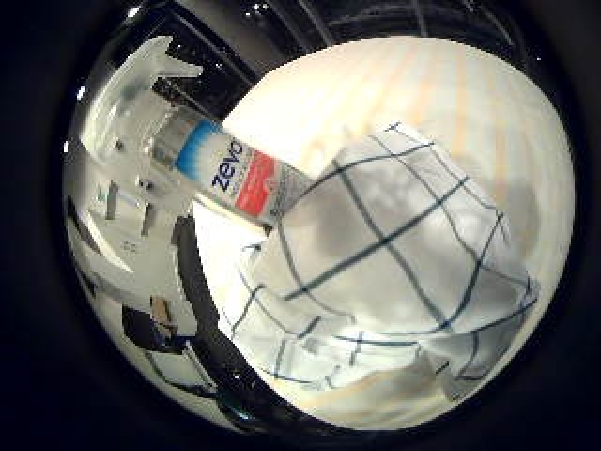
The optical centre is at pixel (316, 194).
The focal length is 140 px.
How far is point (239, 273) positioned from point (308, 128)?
0.857 feet

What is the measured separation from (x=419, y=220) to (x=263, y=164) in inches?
4.53

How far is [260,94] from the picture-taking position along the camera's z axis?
634mm

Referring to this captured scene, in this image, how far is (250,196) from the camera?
9.3 cm

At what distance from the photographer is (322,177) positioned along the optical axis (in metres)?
0.11

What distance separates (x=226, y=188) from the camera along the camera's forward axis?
81 mm

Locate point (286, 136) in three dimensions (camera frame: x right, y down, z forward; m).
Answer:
(-0.076, -0.110, 0.296)

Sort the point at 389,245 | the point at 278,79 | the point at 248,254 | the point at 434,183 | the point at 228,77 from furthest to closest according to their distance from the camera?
1. the point at 228,77
2. the point at 278,79
3. the point at 248,254
4. the point at 434,183
5. the point at 389,245

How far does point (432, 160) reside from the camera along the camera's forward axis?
120 mm

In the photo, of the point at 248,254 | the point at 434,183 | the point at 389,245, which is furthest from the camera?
the point at 248,254

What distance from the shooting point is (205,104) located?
8.646ft

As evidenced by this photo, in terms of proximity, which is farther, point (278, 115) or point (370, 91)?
point (278, 115)

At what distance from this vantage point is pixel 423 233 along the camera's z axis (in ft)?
0.23

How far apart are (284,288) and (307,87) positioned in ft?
1.58

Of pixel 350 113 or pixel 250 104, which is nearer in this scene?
pixel 350 113

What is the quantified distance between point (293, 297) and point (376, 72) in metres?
0.42

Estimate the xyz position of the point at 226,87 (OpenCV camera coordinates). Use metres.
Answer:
(-2.383, -2.495, 2.650)

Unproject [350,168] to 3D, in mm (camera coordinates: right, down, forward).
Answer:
(22, -14, 103)

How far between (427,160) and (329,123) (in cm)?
18.2

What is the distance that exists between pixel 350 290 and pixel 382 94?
0.959 ft

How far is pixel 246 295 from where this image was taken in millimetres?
102

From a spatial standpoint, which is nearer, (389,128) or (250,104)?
(389,128)

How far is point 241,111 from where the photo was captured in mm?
660
